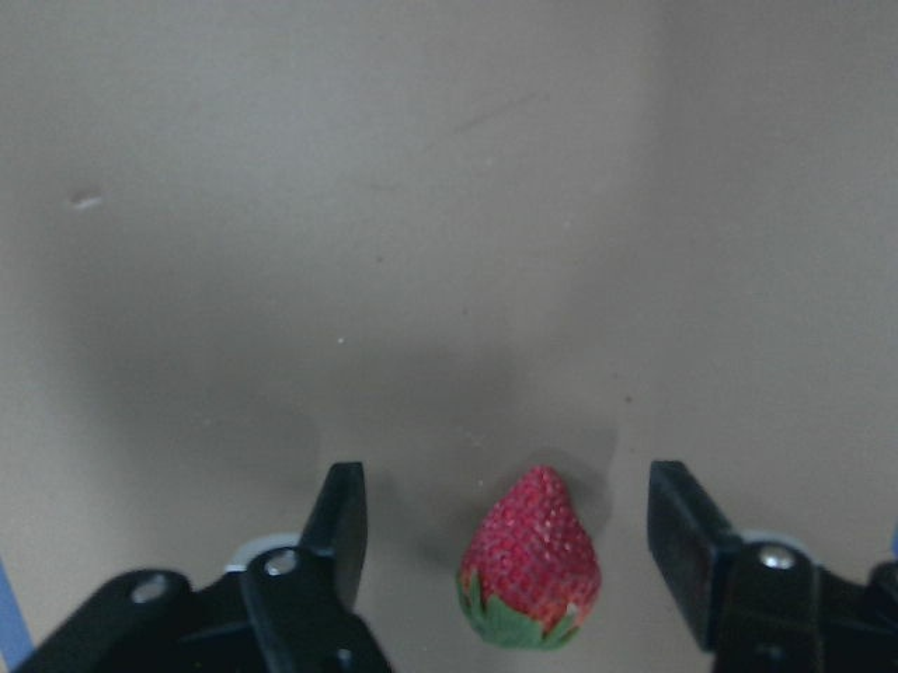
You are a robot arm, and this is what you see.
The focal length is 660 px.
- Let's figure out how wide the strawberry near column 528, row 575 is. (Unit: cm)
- Approx. 3.3 cm
